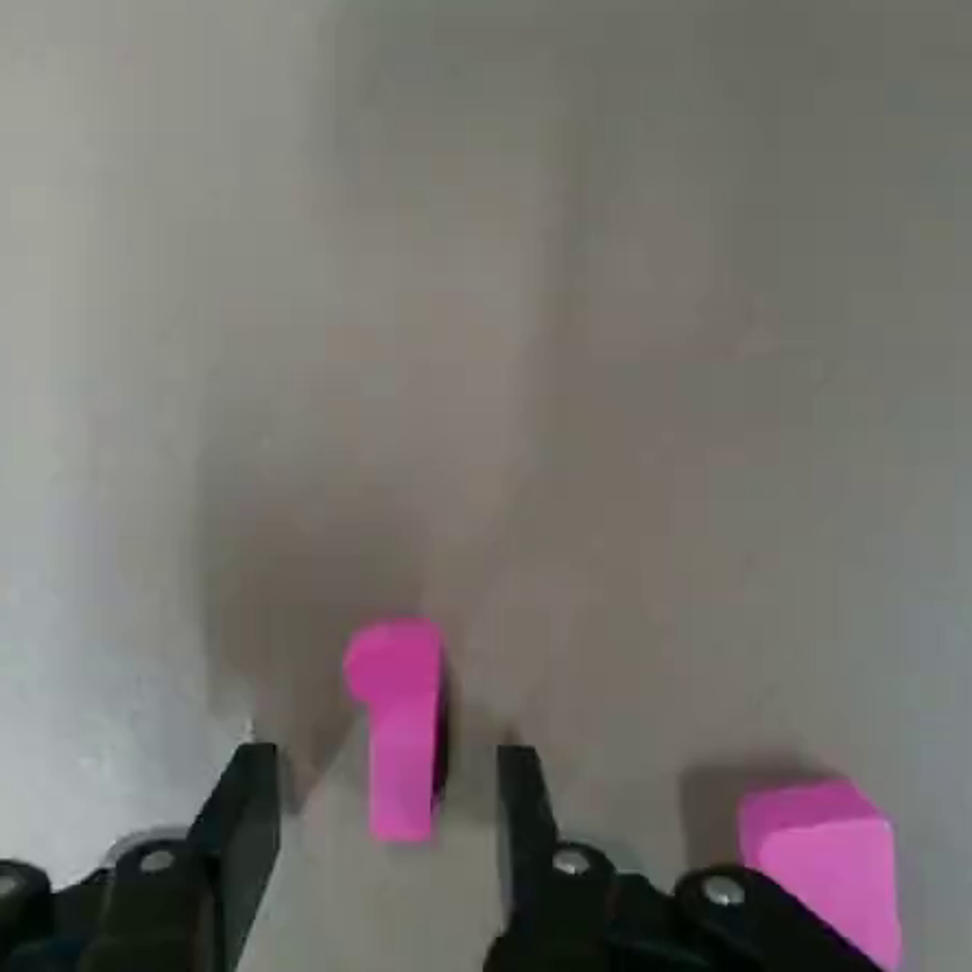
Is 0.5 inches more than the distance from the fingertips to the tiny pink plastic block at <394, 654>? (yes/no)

no

